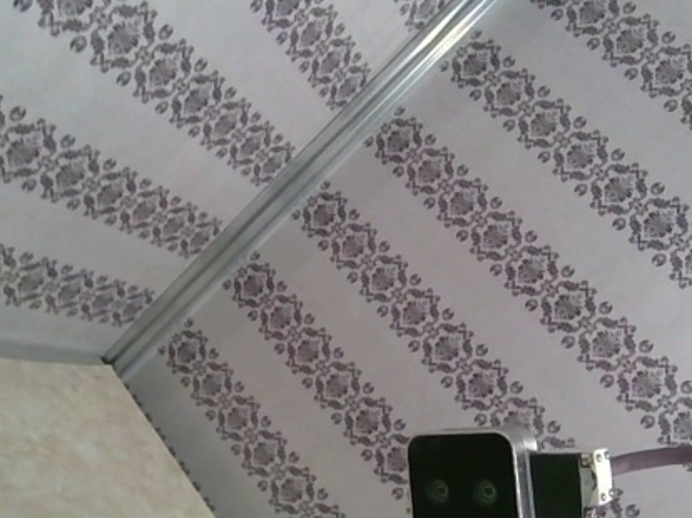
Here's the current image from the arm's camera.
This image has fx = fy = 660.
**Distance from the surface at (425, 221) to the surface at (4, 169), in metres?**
Around 0.476 m, point to point.

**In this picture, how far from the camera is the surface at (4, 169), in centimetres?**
Roughly 58.9 cm.

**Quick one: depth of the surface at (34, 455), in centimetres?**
The depth is 60.2 cm.

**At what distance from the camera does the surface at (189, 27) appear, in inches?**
Somewhere near 24.4 in.

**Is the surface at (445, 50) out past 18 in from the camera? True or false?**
True.

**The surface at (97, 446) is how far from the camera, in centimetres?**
Its depth is about 69.3 cm.

